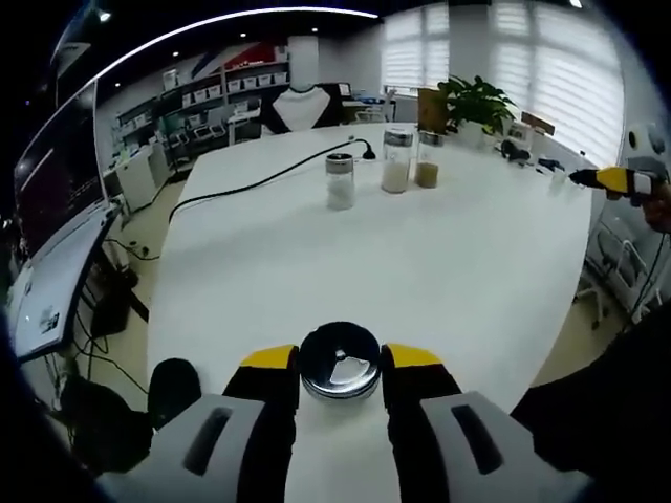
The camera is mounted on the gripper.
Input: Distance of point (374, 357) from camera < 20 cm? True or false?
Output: True
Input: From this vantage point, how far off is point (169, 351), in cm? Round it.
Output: Roughly 17 cm.
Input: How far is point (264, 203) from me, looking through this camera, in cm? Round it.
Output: About 40 cm from the camera.
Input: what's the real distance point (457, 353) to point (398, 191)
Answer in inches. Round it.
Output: Straight line: 13 in.
